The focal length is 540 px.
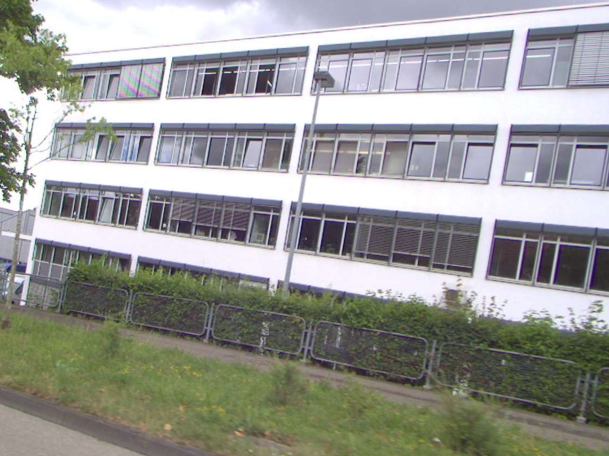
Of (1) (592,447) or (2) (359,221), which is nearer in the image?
(1) (592,447)

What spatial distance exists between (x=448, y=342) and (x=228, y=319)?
481 centimetres

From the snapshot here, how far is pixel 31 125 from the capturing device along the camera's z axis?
27.6 ft

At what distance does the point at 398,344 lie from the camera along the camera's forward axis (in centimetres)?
1075

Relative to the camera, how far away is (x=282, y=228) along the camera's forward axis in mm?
26474

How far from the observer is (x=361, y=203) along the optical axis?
25134mm

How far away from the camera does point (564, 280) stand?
26.6 metres

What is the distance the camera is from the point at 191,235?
93.7 ft

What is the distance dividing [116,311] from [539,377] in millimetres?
9720

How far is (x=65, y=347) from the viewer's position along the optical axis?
286 inches

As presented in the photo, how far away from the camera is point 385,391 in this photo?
9142mm

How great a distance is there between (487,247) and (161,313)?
14.5 meters

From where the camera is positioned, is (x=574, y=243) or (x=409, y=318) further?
(x=574, y=243)

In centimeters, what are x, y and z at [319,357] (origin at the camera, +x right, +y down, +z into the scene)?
(29, 261, 1130)

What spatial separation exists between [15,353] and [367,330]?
22.1 ft

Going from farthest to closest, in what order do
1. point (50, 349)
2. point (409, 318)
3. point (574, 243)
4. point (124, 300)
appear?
point (574, 243) > point (124, 300) > point (409, 318) > point (50, 349)

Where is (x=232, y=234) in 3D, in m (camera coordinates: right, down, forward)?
(-3.82, 0.30, 28.14)

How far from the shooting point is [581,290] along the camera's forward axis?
2125cm

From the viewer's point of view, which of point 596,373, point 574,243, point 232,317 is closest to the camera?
point 596,373

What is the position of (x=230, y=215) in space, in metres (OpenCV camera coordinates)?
(-4.62, -0.76, 33.38)

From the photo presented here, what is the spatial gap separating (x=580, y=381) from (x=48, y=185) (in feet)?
107

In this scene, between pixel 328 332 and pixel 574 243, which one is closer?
pixel 328 332

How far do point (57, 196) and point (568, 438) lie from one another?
3417cm
